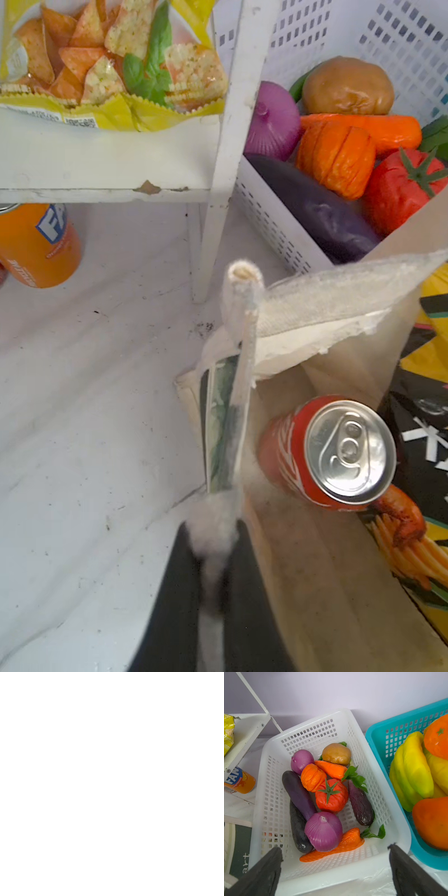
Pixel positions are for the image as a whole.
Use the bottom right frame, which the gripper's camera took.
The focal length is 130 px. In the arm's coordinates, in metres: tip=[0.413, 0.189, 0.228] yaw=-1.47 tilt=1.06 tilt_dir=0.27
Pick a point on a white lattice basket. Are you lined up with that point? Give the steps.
White lattice basket: at (331, 871)
Going straight down, the gripper lands at: (353, 858)
Offset right in the picture ≈ -0.032 m
Offset up in the picture ≈ -0.016 m
Picture right, in the arm's axes = (cos(yaw), sin(yaw)) = (cos(-1.47), sin(-1.47)) = (0.101, -0.995)
Picture up, in the arm's axes = (-sin(yaw), cos(yaw)) = (0.995, 0.101)
Move = offset right · picture right + offset up · picture up = -0.032 · (0.101, -0.995) + (-0.016) · (0.995, 0.101) = (-0.019, 0.030) m
New position = tip + move = (0.413, 0.189) + (-0.019, 0.030) = (0.394, 0.219) m
Length of the move = √((-0.019)² + 0.030²) = 0.036 m
Lined up (within 0.02 m)? 0.036 ≥ 0.02, so no
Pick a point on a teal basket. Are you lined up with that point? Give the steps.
Teal basket: at (385, 736)
Going straight down, the gripper lands at: (353, 858)
Offset right in the picture ≈ 0.096 m
Offset up in the picture ≈ 0.232 m
Picture right, in the arm's axes = (cos(yaw), sin(yaw)) = (cos(-1.47), sin(-1.47)) = (0.101, -0.995)
Picture up, in the arm's axes = (-sin(yaw), cos(yaw)) = (0.995, 0.101)
Move = offset right · picture right + offset up · picture up = 0.096 · (0.101, -0.995) + 0.232 · (0.995, 0.101) = (0.241, -0.072) m
New position = tip + move = (0.413, 0.189) + (0.241, -0.072) = (0.654, 0.117) m
Length of the move = √(0.241² + (-0.072)²) = 0.252 m
Lined up (within 0.02 m)? 0.252 ≥ 0.02, so no
